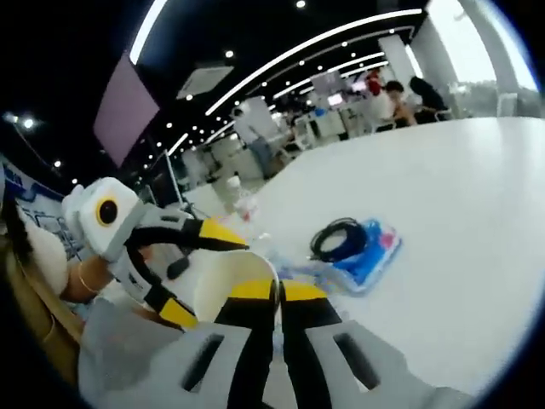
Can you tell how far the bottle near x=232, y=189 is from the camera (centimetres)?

43.9 centimetres

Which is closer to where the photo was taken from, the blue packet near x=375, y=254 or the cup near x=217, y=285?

the cup

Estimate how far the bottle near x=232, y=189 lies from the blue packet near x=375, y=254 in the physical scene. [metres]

0.347 metres

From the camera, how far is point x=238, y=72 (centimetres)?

331.4 centimetres

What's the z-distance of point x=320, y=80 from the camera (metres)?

2.663 metres

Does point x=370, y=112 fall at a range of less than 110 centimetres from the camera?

no

